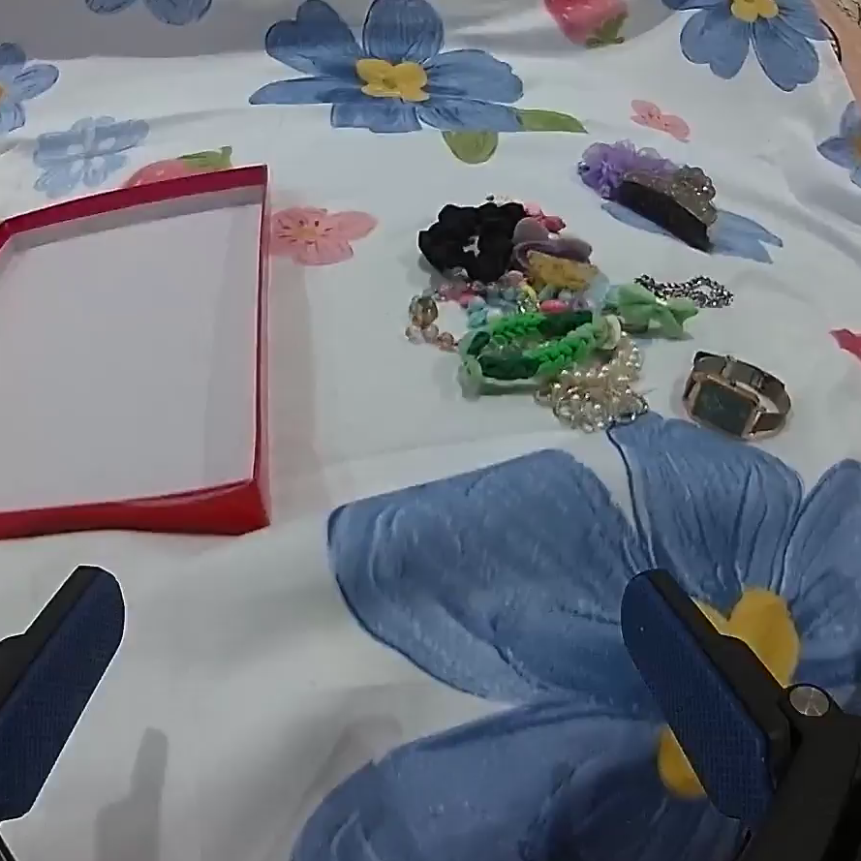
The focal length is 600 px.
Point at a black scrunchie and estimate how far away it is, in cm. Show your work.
Pixel: (473, 239)
Edge pixels: (418, 242), (512, 242)
Size in the image = 512 - 418 = 94 px
Real size: about 5.5 cm
Distance from the camera = focal length * real size / size in the image = 600 * 5.5 / 94 = 35.1 cm
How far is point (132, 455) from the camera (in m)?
0.240
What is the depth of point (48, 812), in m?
0.114
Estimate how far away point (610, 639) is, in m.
0.169
